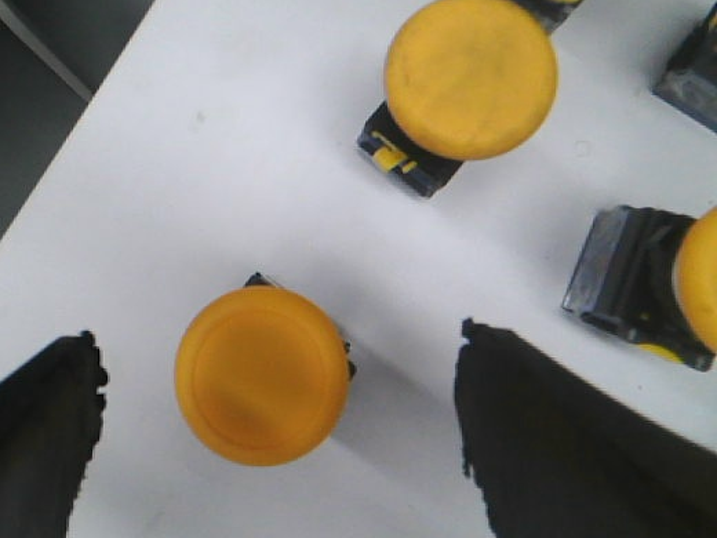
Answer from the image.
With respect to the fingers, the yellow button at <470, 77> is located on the right.
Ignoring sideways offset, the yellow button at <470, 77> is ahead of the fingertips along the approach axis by 5.5 cm.
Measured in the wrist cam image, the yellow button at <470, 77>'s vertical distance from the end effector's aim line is 4.9 cm up.
